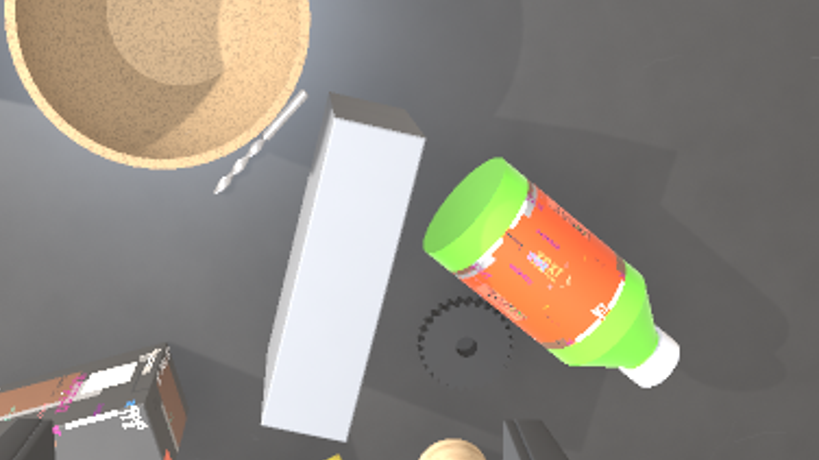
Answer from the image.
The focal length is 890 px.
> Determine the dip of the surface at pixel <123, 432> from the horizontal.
About 0°
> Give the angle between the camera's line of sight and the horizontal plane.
About 72°
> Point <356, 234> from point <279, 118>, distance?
About 95 mm
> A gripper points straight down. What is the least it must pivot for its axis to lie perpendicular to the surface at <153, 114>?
About 65°
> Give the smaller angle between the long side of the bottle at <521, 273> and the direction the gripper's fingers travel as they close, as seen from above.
About 40°
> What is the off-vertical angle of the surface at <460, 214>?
About 0°
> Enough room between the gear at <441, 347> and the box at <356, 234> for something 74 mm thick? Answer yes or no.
No
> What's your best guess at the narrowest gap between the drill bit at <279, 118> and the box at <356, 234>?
About 10 mm
